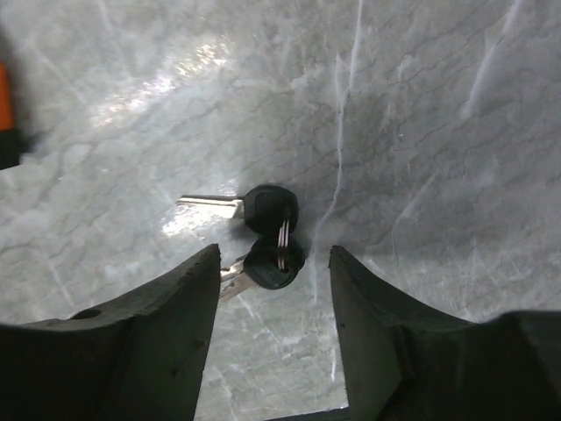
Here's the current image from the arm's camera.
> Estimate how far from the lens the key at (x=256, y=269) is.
About 15.3 centimetres.
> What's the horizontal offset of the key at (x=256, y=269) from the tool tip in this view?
Left: 0.8 centimetres.
